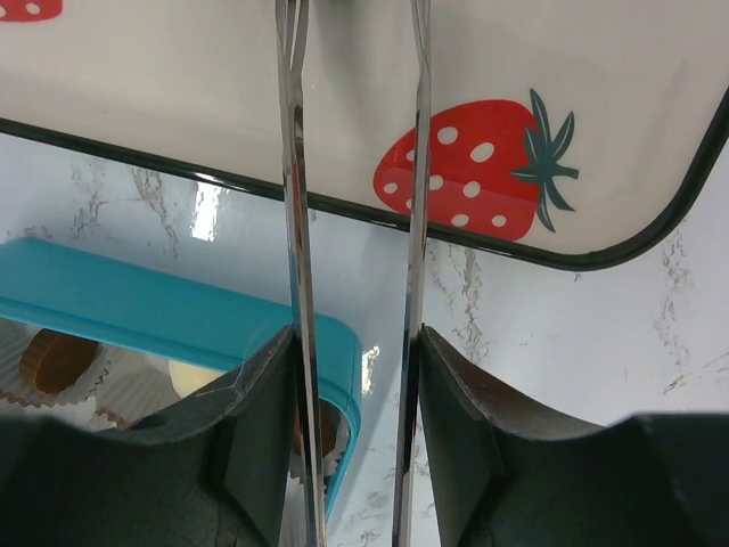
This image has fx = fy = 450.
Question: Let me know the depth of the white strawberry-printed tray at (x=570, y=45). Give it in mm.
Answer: 172

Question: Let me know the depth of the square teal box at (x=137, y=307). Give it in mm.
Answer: 179

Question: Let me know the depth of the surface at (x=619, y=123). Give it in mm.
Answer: 182

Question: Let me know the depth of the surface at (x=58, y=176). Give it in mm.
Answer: 196

